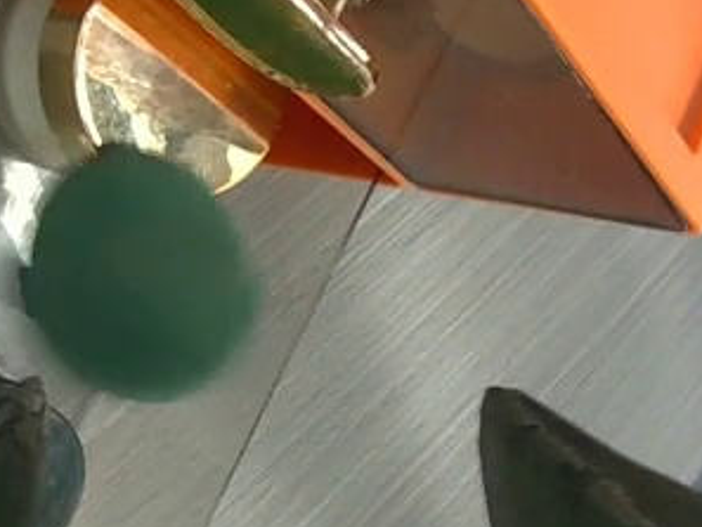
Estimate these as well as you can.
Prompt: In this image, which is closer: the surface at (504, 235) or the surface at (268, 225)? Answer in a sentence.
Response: The surface at (268, 225) is closer to the camera.

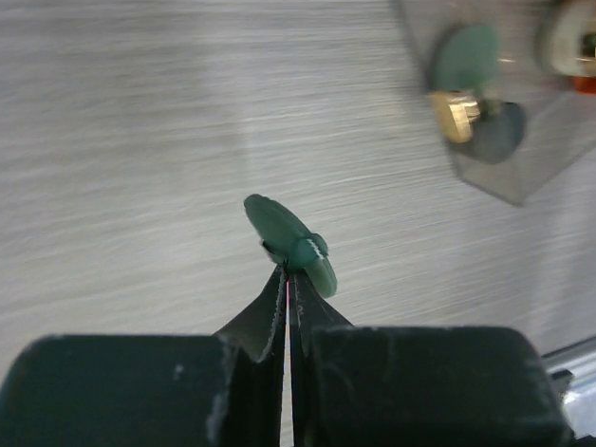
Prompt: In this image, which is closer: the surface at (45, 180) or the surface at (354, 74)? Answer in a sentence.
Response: The surface at (45, 180) is closer to the camera.

